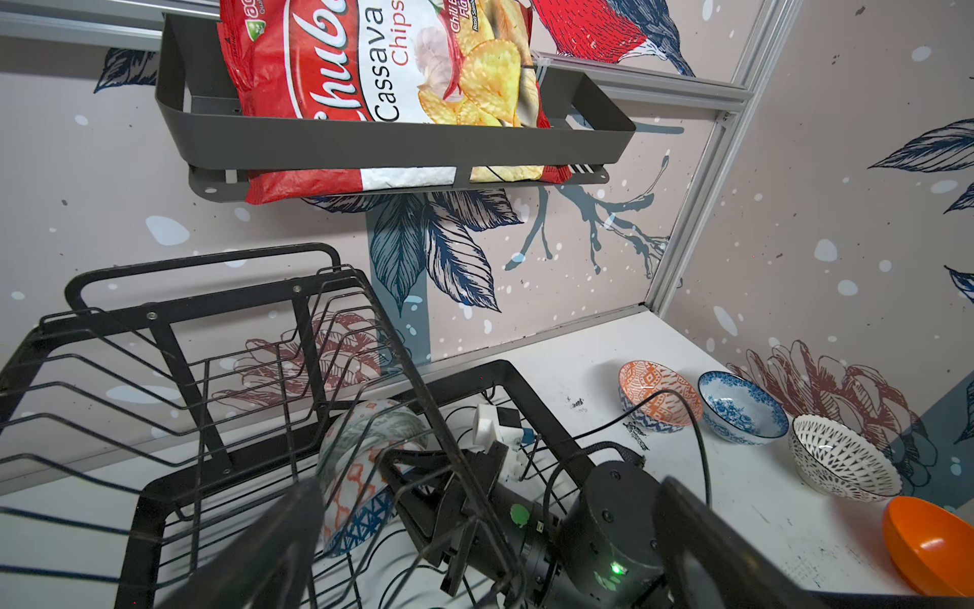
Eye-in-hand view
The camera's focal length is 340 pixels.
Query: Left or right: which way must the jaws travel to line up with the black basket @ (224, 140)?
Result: Left, judging by the image.
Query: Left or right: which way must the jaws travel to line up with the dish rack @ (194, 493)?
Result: Left, judging by the image.
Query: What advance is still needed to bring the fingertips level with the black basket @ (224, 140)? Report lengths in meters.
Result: Something like 0.170 meters.
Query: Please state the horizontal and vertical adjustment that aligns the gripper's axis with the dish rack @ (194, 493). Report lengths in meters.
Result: The gripper should go 0.294 meters to the left and 0.236 meters down.
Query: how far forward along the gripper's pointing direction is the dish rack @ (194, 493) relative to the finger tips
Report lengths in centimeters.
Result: About 17.0 centimeters, forward only.
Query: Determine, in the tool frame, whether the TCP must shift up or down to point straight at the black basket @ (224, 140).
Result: Move up.
